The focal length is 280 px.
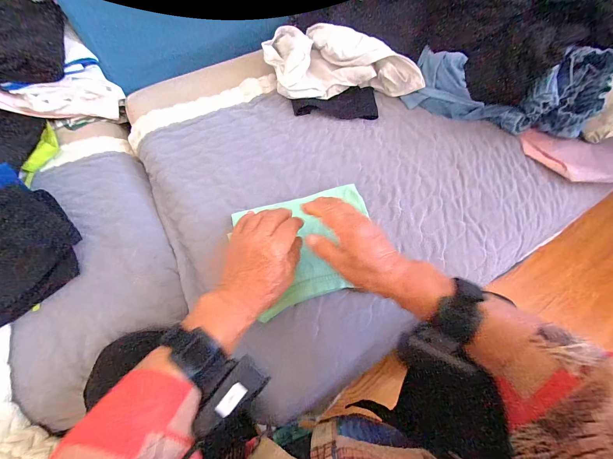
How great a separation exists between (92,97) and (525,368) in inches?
29.38

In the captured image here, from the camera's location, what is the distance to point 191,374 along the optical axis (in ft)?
0.783

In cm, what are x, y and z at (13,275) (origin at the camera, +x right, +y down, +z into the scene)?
(-38.2, 6.0, 36.5)

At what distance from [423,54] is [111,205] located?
0.643m

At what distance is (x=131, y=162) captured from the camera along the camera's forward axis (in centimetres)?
50.2

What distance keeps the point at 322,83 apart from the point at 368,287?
16.81 inches

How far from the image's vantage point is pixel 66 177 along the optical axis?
45.8cm

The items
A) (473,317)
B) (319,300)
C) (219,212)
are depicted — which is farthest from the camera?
(219,212)

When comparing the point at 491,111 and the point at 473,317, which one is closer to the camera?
the point at 473,317

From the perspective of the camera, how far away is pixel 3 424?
1.063 ft

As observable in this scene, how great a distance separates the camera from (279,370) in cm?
33.9

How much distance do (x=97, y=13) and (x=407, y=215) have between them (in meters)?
0.629

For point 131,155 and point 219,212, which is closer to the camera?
point 219,212

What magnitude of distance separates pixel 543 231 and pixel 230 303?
50.9cm

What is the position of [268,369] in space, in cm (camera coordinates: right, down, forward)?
(-4.6, 16.8, 33.6)

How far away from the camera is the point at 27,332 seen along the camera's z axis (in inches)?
13.92

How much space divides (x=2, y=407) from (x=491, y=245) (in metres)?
0.674

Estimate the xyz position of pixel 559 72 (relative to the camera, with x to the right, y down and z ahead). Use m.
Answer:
(0.412, -0.256, 0.457)

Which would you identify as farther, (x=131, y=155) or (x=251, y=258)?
(x=131, y=155)

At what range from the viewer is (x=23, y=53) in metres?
0.488

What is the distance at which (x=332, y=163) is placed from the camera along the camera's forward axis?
48.4 centimetres

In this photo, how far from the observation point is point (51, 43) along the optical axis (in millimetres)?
497

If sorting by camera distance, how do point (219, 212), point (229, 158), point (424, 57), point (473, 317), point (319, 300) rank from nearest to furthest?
point (473, 317)
point (319, 300)
point (219, 212)
point (229, 158)
point (424, 57)
